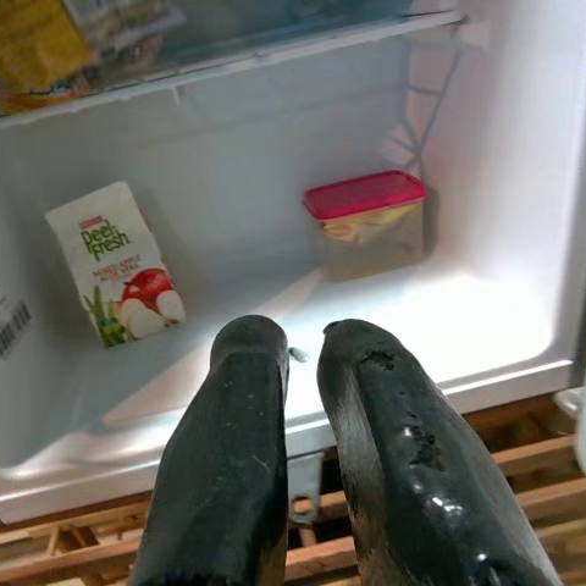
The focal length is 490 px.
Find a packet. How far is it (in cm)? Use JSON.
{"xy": [131, 298], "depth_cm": 40.8}
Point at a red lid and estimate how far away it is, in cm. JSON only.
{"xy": [391, 188], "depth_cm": 43.4}
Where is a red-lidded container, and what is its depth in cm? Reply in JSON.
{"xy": [369, 216], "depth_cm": 41.6}
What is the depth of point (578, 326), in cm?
30.4
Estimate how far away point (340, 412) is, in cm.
8.2
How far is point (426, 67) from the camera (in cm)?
38.1
